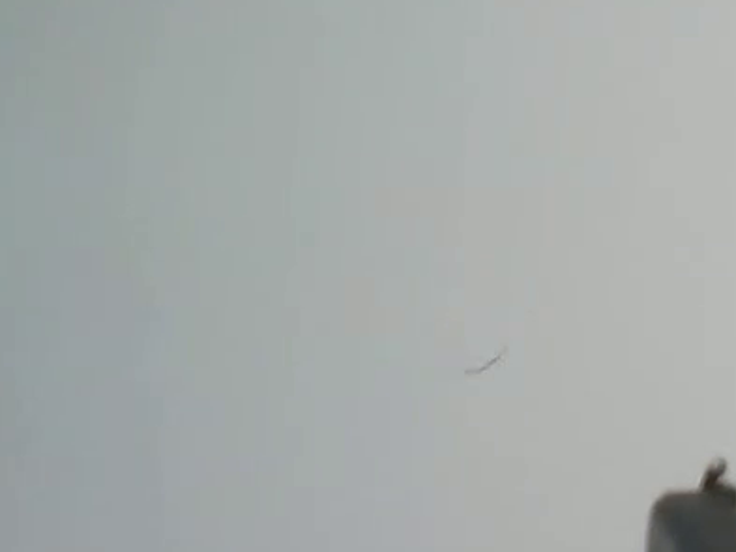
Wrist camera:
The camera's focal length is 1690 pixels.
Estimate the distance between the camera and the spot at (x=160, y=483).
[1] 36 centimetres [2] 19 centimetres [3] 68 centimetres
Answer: 3
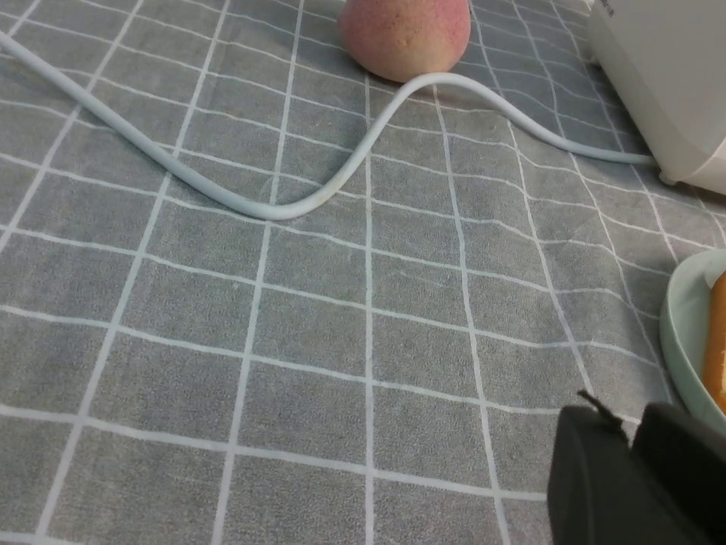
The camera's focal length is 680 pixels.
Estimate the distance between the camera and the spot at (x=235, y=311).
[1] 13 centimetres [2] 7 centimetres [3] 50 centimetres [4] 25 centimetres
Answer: 4
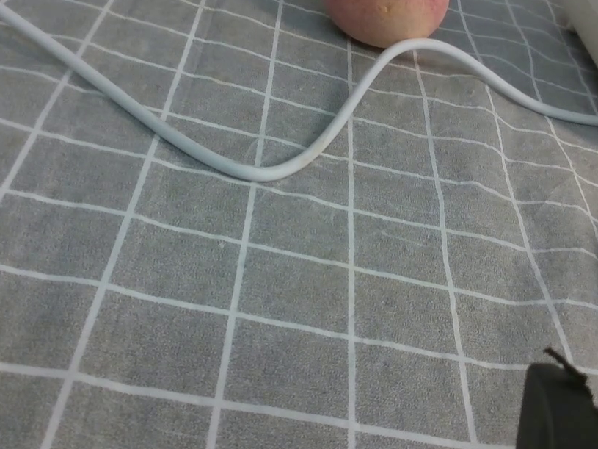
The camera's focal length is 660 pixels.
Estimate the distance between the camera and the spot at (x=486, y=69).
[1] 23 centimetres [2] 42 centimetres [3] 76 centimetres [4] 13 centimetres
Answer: 2
